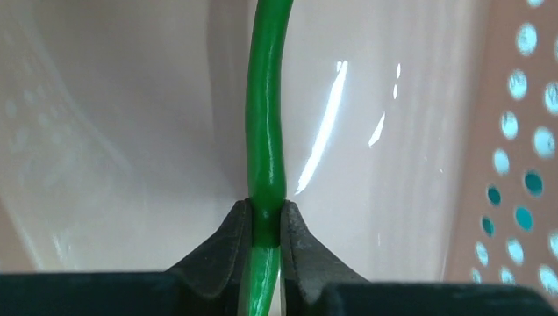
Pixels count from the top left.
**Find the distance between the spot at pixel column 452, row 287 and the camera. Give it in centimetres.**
3.3 cm

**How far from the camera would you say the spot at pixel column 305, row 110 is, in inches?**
5.7 in

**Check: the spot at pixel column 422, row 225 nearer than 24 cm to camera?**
yes

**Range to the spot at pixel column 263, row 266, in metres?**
0.137 m

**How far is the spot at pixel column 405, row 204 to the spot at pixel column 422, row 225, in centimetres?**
1.6 cm

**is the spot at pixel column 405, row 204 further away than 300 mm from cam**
no

